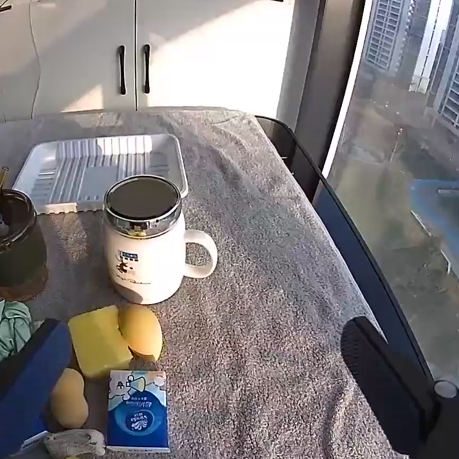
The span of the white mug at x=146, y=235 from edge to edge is 9 cm.
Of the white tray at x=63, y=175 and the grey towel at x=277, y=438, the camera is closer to the grey towel.
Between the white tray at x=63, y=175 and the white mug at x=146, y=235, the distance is 32 cm.
